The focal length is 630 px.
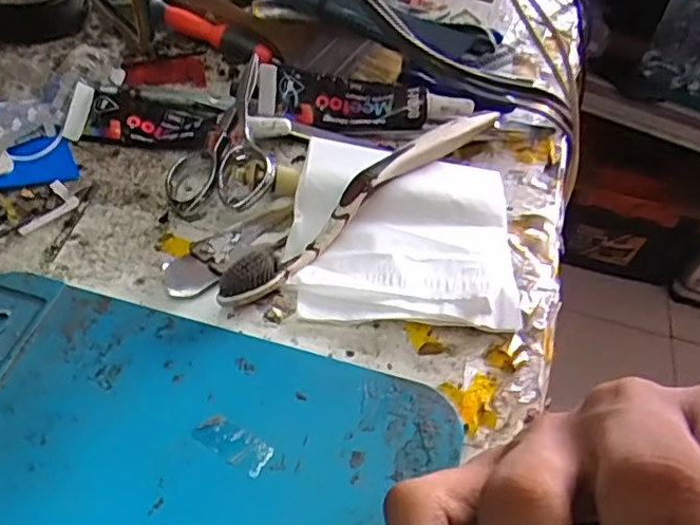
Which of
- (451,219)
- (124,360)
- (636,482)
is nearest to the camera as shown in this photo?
(636,482)

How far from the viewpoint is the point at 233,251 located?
0.872ft

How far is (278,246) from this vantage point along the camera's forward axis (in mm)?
276

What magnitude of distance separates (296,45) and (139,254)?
15.9 centimetres

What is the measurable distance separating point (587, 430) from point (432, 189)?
0.559ft

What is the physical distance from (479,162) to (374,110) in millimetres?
61

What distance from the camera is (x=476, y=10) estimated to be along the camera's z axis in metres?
0.435

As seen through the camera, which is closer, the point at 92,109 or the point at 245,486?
the point at 245,486

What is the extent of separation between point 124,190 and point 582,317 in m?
1.244

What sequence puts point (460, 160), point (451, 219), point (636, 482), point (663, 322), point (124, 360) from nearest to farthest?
point (636, 482)
point (124, 360)
point (451, 219)
point (460, 160)
point (663, 322)

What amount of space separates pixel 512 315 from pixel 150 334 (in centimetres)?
14.5

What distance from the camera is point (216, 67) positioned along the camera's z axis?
0.364m

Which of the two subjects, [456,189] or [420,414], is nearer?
[420,414]

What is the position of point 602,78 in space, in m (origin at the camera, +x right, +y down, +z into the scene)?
(0.415, -0.301, 1.056)

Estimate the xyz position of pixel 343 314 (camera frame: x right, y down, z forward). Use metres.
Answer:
(-0.003, 0.021, 0.253)

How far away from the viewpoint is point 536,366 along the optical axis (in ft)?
0.819

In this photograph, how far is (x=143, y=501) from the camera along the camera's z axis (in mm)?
199

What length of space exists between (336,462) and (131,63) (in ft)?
0.831

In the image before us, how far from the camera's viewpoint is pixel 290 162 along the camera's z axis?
318 mm

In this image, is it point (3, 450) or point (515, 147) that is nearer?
point (3, 450)

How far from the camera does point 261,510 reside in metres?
0.200

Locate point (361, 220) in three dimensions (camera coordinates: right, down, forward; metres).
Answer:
(0.005, -0.019, 0.279)

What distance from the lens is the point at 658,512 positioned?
0.310 feet
